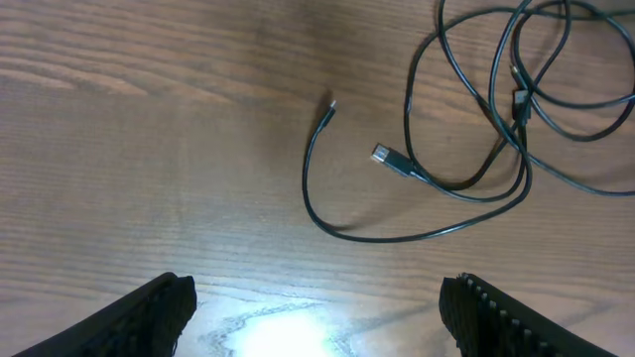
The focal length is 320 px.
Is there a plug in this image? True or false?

True.

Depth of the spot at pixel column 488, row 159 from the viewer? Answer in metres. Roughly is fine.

0.33 metres.

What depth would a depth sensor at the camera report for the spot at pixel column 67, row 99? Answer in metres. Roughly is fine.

0.28 metres.

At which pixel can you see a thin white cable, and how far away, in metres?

This image doesn't seem to have a thin white cable in it.

